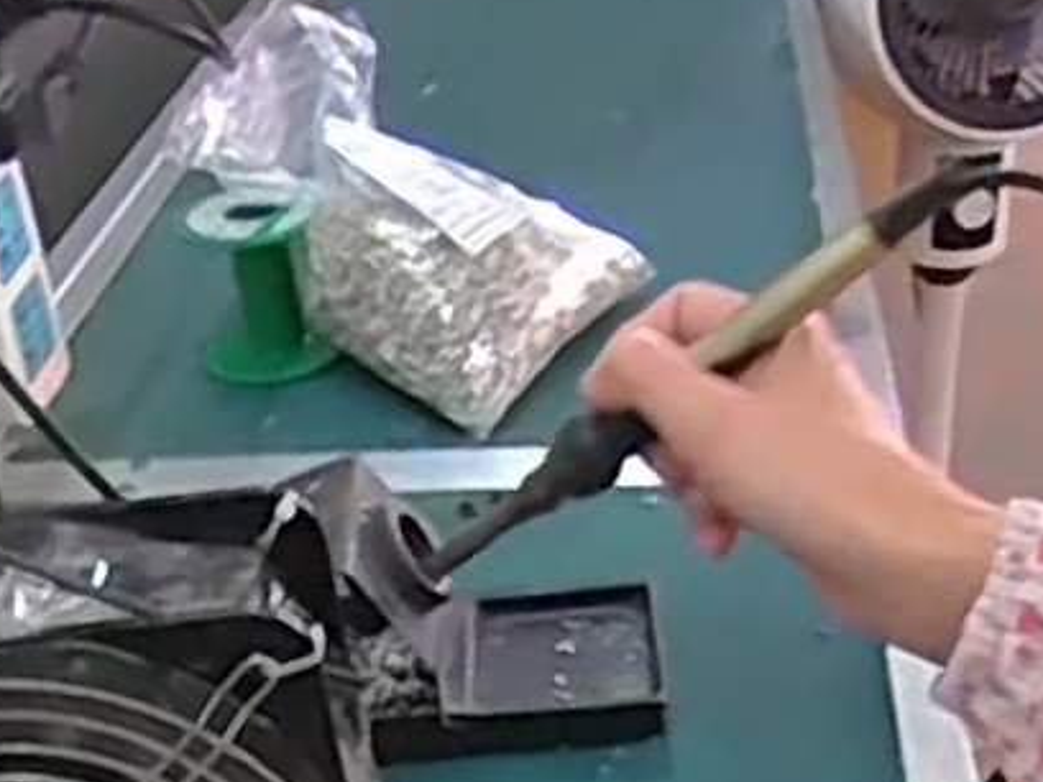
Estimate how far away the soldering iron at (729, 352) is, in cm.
46.0
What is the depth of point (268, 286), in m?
0.708
